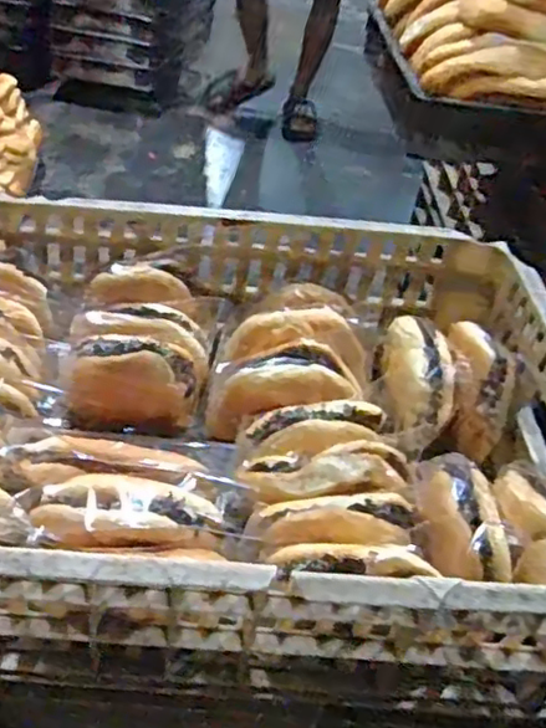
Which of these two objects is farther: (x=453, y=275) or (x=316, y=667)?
(x=453, y=275)

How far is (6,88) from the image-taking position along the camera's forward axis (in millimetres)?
1971

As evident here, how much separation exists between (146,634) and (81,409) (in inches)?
9.70

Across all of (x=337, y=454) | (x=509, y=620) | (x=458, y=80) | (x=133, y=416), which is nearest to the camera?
(x=509, y=620)

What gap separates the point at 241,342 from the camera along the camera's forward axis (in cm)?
69.5

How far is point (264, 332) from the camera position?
27.28 inches

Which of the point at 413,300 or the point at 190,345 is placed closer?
the point at 190,345

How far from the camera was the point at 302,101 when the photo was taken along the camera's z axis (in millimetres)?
2589

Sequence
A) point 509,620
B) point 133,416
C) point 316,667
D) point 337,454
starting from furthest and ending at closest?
point 133,416 → point 337,454 → point 316,667 → point 509,620

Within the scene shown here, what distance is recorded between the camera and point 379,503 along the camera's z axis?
0.539 m

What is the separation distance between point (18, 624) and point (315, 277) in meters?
0.446

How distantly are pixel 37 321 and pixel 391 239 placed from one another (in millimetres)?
345

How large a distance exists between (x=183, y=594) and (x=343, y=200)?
2251 millimetres

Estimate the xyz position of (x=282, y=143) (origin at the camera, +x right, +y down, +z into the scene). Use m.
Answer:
(0.019, -0.721, 2.617)

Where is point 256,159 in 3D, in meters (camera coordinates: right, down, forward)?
(-0.067, -0.672, 2.616)

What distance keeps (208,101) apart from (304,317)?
7.235 feet

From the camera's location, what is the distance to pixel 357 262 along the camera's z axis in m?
0.761

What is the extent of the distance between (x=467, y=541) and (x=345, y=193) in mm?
2155

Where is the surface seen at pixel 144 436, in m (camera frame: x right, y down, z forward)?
(-0.117, 0.067, 0.667)

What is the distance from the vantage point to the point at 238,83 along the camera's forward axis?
103.56 inches

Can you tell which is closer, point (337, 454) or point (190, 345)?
point (337, 454)

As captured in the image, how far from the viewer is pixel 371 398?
0.696 metres

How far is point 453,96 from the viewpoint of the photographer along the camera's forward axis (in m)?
0.823
